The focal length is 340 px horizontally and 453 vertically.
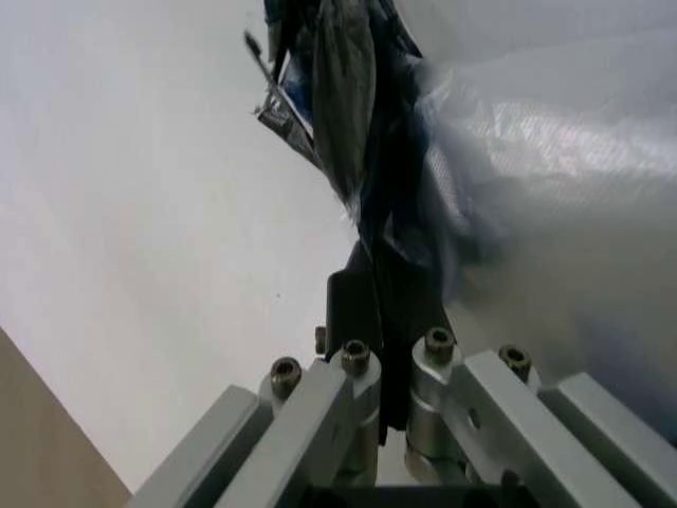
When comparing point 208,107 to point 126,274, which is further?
point 126,274

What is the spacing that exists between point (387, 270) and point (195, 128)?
0.486ft

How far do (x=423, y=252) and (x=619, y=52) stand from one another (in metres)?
0.077

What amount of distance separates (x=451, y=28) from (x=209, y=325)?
24.1 centimetres

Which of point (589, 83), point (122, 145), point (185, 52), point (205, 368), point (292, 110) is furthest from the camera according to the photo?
point (205, 368)

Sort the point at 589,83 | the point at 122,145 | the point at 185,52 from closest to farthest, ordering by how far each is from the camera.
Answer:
the point at 589,83
the point at 185,52
the point at 122,145

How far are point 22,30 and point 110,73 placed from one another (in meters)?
0.098

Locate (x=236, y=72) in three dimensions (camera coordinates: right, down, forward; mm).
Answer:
(-52, -72, 177)

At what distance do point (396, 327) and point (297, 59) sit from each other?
0.084 metres

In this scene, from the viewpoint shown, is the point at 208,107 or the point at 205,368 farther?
the point at 205,368

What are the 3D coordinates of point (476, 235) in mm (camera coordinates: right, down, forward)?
(55, -7, 133)

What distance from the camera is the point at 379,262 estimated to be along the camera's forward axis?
0.405 ft

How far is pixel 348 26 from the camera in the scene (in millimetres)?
112

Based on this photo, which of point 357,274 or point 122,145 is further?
point 122,145

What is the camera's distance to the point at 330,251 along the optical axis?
0.622 ft

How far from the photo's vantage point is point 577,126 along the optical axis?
0.113 meters

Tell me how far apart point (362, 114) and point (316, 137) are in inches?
0.71

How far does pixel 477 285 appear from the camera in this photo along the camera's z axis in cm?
14.1

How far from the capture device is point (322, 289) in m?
0.204

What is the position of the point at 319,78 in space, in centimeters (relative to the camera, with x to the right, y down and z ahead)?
(-0.5, -4.6, 11.8)

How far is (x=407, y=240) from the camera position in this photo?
137 mm

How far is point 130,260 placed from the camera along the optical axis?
1.014 ft

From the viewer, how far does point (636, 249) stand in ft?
0.373
